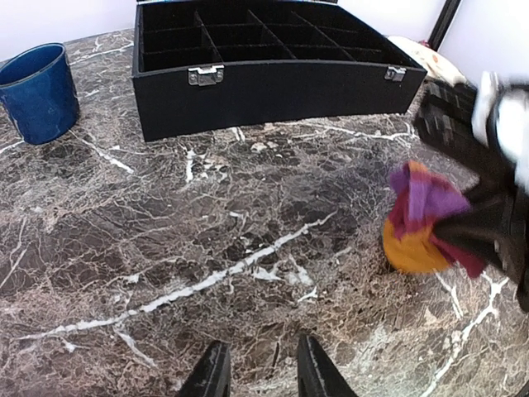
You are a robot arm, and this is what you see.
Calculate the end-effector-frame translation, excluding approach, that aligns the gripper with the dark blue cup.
Slide 21.2 cm to the left and 10.2 cm up.
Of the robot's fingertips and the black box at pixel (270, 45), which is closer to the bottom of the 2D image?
The robot's fingertips are closer to the bottom edge than the black box at pixel (270, 45).
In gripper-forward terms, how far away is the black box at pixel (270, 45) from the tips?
29.7 cm in the pointing direction.
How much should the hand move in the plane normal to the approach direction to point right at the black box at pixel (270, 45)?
To center the black box at pixel (270, 45) on the tool axis, the gripper moves 1.2 cm to the right and 13.1 cm up.
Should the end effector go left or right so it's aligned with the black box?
Pretty sure it's right.
